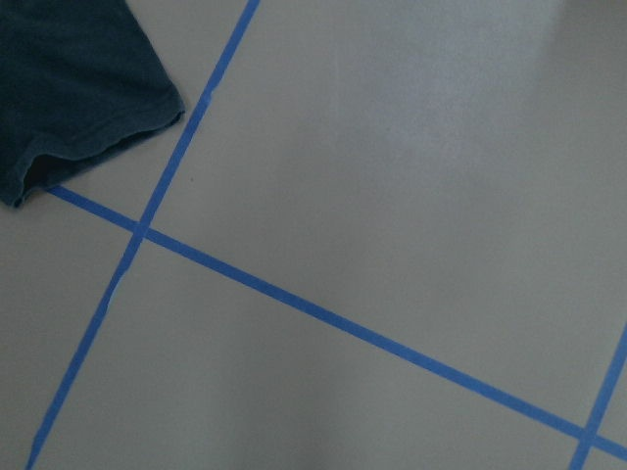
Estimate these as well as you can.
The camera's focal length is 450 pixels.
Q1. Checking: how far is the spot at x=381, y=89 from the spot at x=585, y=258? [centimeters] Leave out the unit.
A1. 21.9

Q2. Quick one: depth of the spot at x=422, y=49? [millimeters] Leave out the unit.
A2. 392

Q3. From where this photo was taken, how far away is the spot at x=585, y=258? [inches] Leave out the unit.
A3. 14.6

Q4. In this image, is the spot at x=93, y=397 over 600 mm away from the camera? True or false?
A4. false

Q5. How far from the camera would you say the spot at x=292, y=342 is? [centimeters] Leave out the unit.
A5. 37.2

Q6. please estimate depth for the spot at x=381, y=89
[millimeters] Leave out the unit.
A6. 390

